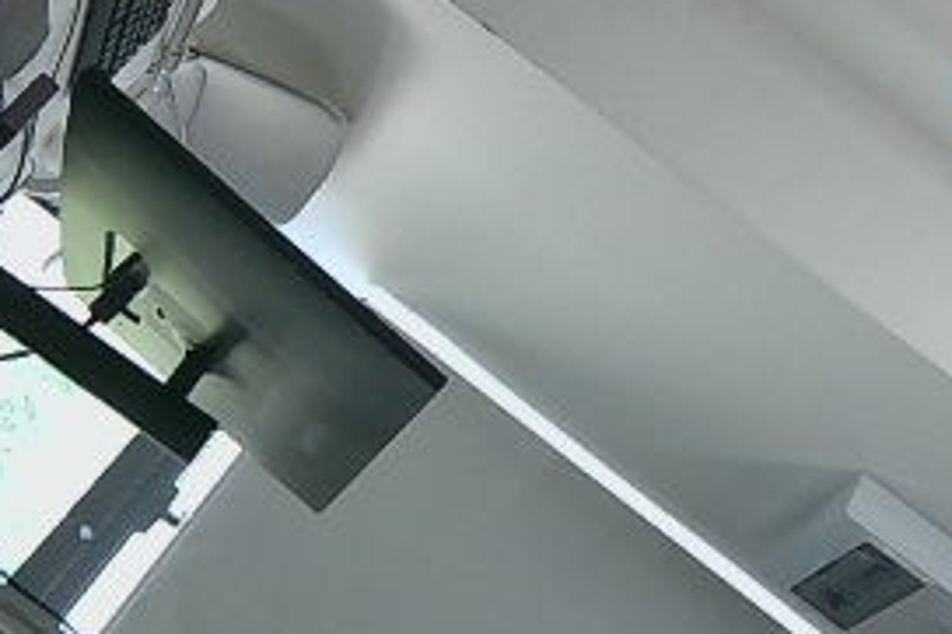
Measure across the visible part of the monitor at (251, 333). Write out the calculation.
Physical size ≈ 31.6 cm
Endpoints: (60, 165), (381, 447)
Apparent size = √((381 − 60)² + (447 − 165)²) = 427 px
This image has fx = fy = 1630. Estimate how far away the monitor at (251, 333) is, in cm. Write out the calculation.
Distance = focal length × physical size / apparent size = 1630 × 31.6 / 427 = 120.6 cm
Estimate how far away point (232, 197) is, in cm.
106.3
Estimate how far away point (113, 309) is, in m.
1.332
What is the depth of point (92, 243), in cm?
128.2
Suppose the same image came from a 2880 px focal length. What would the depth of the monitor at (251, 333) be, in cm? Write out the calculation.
Distance = focal length × physical size / apparent size = 2880 × 31.6 / 427 = 213.1 cm
